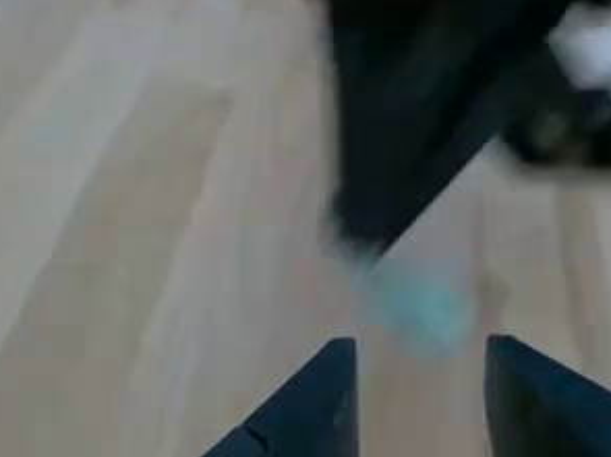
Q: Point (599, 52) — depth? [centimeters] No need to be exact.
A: 50 cm
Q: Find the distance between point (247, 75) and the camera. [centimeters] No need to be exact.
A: 39 cm
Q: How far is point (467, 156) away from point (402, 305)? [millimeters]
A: 128 mm
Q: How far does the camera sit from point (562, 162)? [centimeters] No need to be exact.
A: 25 cm
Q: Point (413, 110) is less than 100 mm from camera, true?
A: no
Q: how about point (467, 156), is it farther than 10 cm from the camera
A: yes
